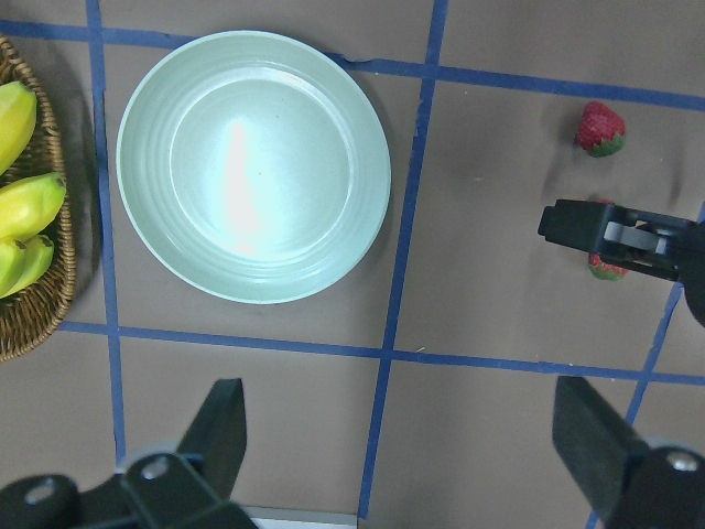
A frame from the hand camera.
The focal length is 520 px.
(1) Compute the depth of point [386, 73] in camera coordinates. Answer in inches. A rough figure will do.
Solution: 15 inches
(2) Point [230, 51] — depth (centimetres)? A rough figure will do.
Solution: 35 centimetres
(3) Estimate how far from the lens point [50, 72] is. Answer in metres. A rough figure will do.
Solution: 0.37 metres
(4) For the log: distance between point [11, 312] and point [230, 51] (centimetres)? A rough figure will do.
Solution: 27 centimetres
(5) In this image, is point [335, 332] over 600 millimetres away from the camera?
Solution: no
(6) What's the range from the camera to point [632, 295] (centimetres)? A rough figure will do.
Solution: 44 centimetres
